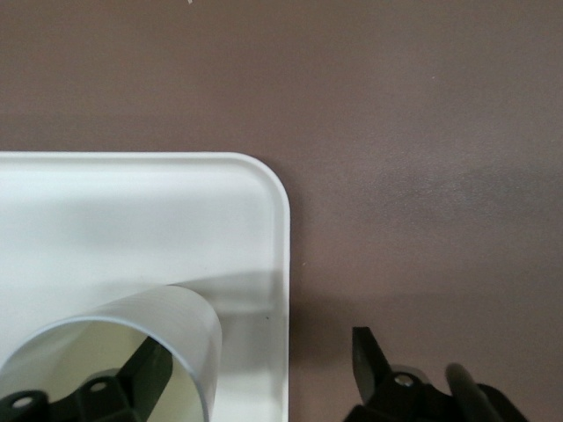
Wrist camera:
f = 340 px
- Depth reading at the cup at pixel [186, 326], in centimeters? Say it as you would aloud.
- Fourteen centimetres
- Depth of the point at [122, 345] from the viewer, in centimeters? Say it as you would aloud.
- Nineteen centimetres
